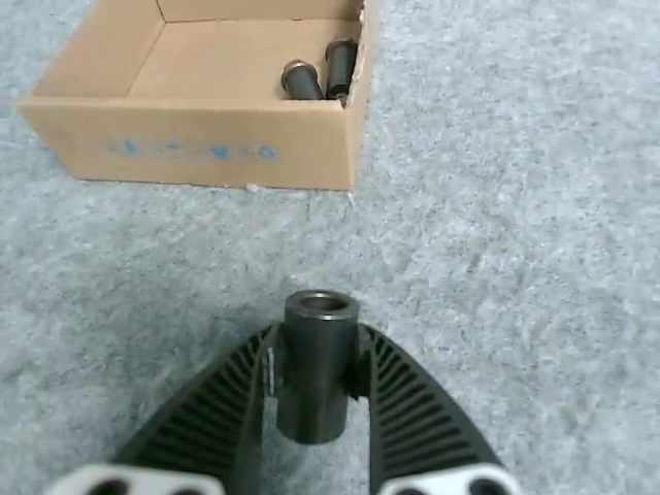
Can you tell if the surface at [291, 341] is more than 0.07 m away from the camera? Yes or no? yes
How far is the surface at [186, 44] from where the picture was taken in meters? Number only. 0.308
what is distance of the cardboard box at [197, 150] to the camera
Use meters. Number only. 0.216
What is the depth value of the surface at [312, 354] in meters? Number only. 0.120
What depth does the camera see the surface at [68, 122] at in meters? Number only. 0.212
distance camera the surface at [364, 190]
Use meters. Number only. 0.226
Is it the surface at [531, 56] or the surface at [349, 240] that's closer to the camera? surface at [349, 240]
